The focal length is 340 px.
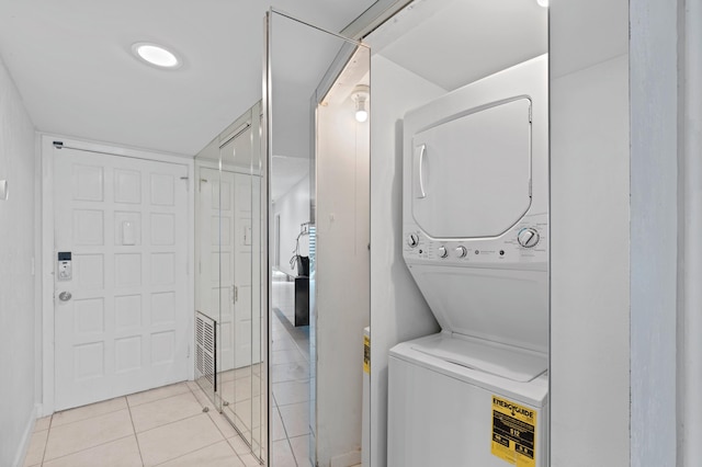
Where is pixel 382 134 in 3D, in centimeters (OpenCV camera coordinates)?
(14, -46, 159)

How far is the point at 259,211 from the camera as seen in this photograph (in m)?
2.35

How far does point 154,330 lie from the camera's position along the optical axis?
3.27 metres

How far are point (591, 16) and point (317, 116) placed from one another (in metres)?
0.92

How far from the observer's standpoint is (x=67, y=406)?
2.87 meters

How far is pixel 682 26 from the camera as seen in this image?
27 centimetres

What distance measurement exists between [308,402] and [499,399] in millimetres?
733

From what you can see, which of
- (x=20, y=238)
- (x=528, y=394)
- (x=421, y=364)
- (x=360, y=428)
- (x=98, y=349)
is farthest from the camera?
(x=98, y=349)

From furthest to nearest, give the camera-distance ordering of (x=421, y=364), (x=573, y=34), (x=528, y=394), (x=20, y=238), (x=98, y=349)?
1. (x=98, y=349)
2. (x=20, y=238)
3. (x=421, y=364)
4. (x=528, y=394)
5. (x=573, y=34)

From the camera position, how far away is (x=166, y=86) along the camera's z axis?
196cm

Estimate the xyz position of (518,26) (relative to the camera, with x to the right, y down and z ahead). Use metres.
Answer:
(0.63, -0.78, 1.29)

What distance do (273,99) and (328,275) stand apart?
73 centimetres

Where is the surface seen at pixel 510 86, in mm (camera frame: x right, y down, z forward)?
(549, -508, 1179)

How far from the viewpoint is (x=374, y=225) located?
5.14 feet

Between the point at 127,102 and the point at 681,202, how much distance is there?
2.69 metres

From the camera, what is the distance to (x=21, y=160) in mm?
2248

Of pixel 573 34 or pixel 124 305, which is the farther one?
pixel 124 305

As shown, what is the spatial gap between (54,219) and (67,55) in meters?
1.80

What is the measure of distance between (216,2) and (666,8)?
143 centimetres

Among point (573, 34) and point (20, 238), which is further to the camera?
point (20, 238)

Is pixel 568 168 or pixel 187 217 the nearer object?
pixel 568 168

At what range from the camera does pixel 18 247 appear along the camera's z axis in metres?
2.13

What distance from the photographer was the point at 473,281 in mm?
1335
